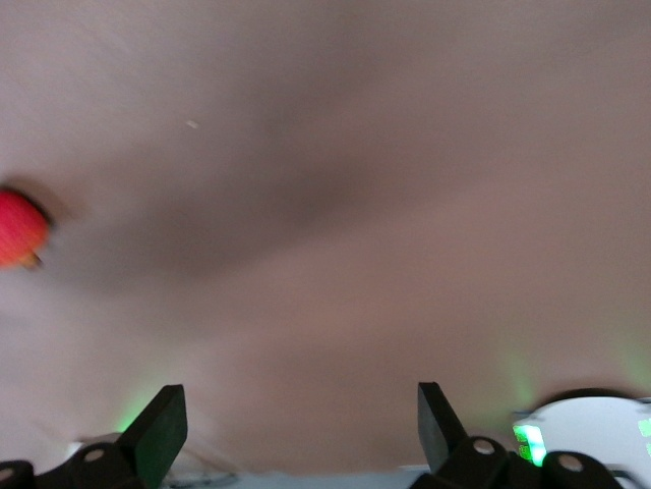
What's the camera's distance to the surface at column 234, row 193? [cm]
In camera coordinates, the surface at column 234, row 193 has a depth of 36.7 cm.

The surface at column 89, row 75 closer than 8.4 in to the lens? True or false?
false

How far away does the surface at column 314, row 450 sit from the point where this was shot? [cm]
From the viewpoint of this photo, the surface at column 314, row 450 is 76.5 cm away.

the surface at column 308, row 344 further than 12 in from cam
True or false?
true

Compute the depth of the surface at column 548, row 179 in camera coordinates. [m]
Measured from the camera, the surface at column 548, row 179 is 0.316 m away.

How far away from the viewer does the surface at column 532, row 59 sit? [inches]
In this image, the depth of the surface at column 532, row 59 is roughly 10.2 in.

